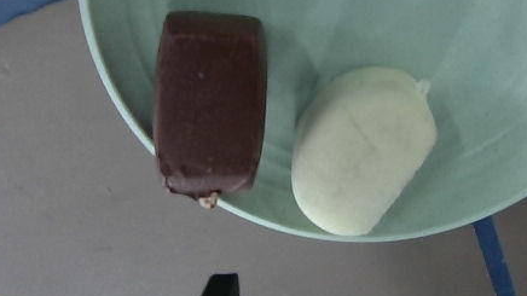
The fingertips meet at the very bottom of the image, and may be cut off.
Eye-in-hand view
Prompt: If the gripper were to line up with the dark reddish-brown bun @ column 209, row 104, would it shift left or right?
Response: left

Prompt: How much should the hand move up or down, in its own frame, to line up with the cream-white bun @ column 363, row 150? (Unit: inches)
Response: up: 1.3 in

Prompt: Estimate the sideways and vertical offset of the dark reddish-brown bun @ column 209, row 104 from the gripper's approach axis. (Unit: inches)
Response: left: 2.1 in; up: 2.0 in

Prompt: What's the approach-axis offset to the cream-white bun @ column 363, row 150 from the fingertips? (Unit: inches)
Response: about 1.6 in

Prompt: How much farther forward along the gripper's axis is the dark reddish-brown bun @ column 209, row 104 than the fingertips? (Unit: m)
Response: about 0.027 m

